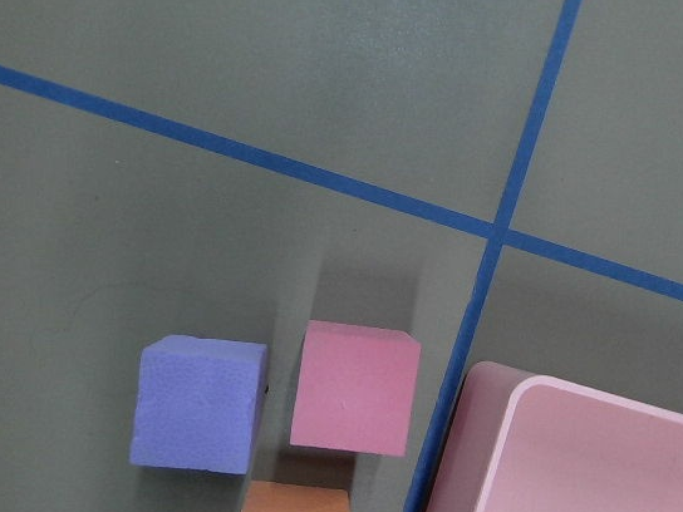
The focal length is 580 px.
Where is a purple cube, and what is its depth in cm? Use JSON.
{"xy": [200, 400], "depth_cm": 29.1}
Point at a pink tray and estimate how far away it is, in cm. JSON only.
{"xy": [608, 491], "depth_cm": 36.4}
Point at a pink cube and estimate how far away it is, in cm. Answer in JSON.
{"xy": [353, 385], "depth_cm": 29.6}
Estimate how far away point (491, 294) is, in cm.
35.9
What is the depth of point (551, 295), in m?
0.362
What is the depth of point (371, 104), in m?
0.349
